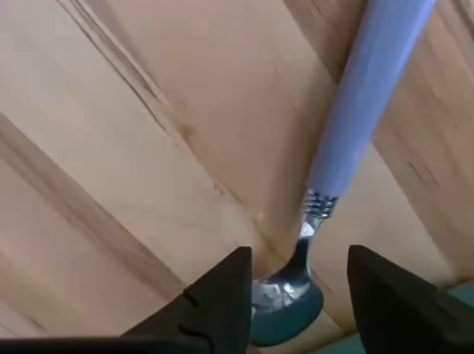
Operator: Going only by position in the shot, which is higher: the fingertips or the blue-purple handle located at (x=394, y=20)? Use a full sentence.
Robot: The blue-purple handle located at (x=394, y=20) is higher in the shot.
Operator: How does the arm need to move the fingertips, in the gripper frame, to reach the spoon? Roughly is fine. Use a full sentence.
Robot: My fingers reach the spoon once I move 0 centimetres to the left, 3 centimetres down and 3 centimetres forward.
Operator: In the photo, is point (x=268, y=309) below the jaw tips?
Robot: Yes.
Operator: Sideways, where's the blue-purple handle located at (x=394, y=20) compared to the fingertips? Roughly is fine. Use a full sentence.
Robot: The left/right gap between the gripper fingers and the blue-purple handle measures 2 centimetres to the right.
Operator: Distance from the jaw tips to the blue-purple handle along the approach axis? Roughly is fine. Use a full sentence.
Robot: The forward distance from the fingertips along the gripper's axis to the blue-purple handle is 1 centimetre.
